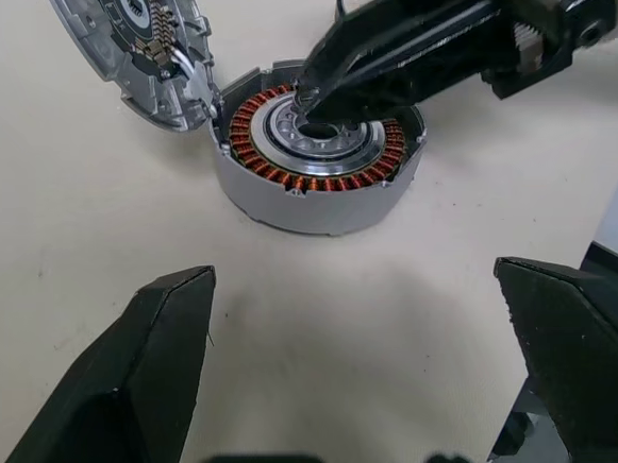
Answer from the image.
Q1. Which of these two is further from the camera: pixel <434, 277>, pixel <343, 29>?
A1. pixel <434, 277>

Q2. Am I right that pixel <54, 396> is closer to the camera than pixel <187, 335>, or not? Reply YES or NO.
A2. YES

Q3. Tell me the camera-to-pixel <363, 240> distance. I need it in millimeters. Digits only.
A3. 169

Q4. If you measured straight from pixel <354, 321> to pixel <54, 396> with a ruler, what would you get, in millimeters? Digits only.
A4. 102

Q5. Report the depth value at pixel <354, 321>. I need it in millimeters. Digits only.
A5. 147

